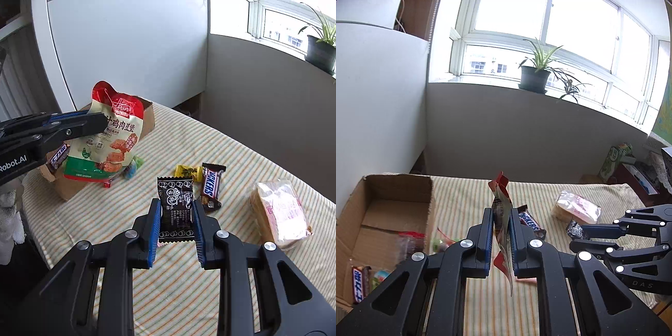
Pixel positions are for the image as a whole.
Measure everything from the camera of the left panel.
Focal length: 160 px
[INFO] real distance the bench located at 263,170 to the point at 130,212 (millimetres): 233
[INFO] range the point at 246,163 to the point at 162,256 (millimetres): 204
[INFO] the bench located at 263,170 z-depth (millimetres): 242
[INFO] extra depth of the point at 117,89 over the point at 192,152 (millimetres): 142
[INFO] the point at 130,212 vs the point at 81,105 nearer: point at 130,212
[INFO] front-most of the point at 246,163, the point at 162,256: point at 162,256
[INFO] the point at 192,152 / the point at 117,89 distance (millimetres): 325
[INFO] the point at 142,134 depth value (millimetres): 311
